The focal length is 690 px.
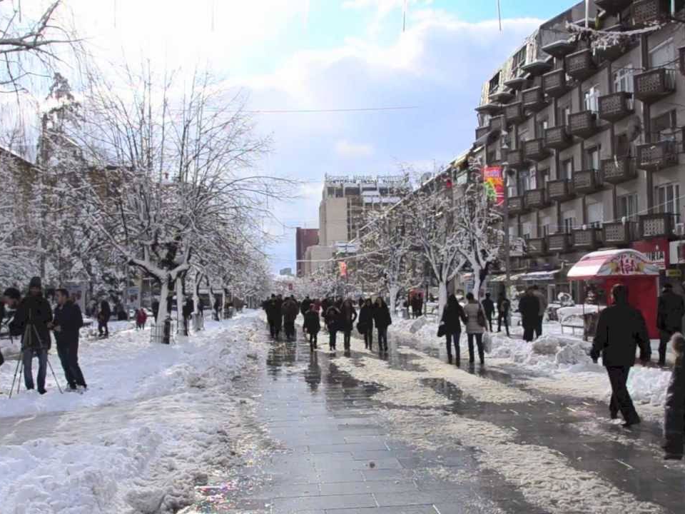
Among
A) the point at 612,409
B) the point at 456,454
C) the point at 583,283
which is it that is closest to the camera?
the point at 456,454

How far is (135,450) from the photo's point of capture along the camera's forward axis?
6721 mm

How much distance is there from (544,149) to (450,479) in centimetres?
3933

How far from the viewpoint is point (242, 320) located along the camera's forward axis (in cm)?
5052

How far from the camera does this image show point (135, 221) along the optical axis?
22777 mm

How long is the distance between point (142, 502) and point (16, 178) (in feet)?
31.2

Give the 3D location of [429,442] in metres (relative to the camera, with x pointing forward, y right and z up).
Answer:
(7.79, 0.99, -2.10)

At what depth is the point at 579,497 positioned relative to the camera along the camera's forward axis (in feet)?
18.7

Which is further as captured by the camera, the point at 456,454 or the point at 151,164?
the point at 151,164

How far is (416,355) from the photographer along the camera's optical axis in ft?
62.4

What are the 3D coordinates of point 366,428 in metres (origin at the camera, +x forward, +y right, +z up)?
(8.72, 0.30, -2.18)

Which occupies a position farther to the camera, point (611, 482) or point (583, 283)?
point (583, 283)

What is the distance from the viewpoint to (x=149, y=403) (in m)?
10.6

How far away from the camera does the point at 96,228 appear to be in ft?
73.8

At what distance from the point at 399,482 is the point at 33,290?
25.9ft

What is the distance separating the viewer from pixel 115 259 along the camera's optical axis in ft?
92.2

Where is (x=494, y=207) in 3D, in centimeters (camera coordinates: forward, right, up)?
(4173, 922, 300)

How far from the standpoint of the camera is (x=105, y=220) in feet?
75.0

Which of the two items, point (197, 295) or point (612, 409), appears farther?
point (197, 295)

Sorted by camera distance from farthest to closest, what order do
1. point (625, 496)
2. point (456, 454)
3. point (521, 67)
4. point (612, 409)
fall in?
point (521, 67) > point (612, 409) > point (456, 454) > point (625, 496)

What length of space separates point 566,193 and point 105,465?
37611 mm

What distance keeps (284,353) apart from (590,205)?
24460 mm

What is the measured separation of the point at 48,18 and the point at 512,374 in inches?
420
